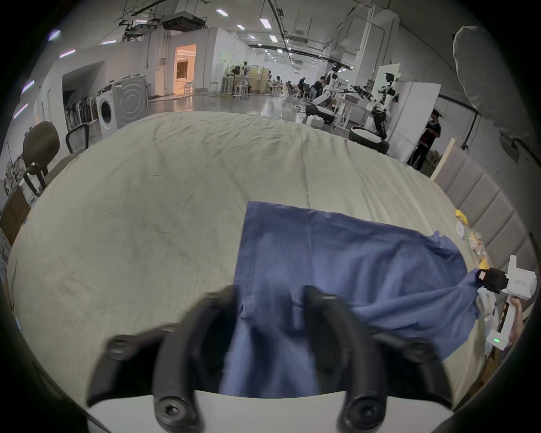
Tell me which of the point at (x=239, y=284) and the point at (x=205, y=86) is more distant from the lens.
point at (x=205, y=86)
Next: the point at (x=379, y=285) or the point at (x=354, y=241), which is closer to the camera?
point at (x=379, y=285)
Determine whether the point at (x=324, y=244) or the point at (x=356, y=127) is closer to the camera.
point at (x=324, y=244)
